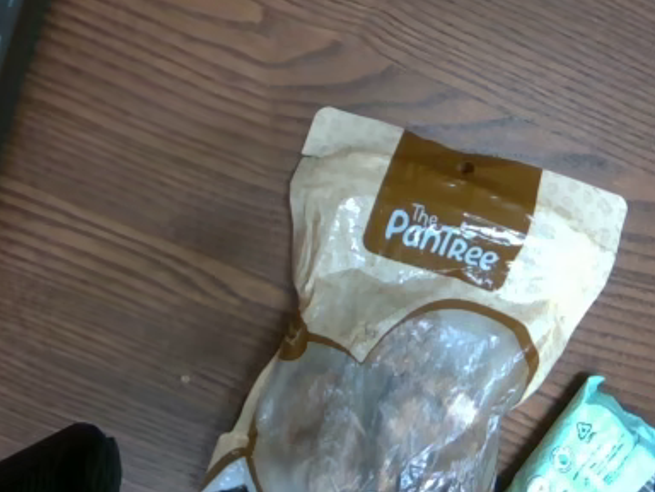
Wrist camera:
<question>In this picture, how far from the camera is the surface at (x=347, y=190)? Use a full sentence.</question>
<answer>The surface at (x=347, y=190) has a depth from the camera of 25.1 centimeters.</answer>
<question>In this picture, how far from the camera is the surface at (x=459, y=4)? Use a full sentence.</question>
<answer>The surface at (x=459, y=4) has a depth from the camera of 27.3 centimeters.</answer>
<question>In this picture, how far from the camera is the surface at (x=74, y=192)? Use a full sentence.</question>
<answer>The surface at (x=74, y=192) has a depth from the camera of 27.8 centimeters.</answer>
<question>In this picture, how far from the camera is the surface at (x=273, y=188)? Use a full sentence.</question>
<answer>The surface at (x=273, y=188) has a depth from the camera of 27.7 centimeters.</answer>
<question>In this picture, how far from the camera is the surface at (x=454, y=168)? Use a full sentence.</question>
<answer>The surface at (x=454, y=168) has a depth from the camera of 25.7 centimeters.</answer>
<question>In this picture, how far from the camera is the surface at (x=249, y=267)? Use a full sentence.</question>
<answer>The surface at (x=249, y=267) has a depth from the camera of 27.8 centimeters.</answer>
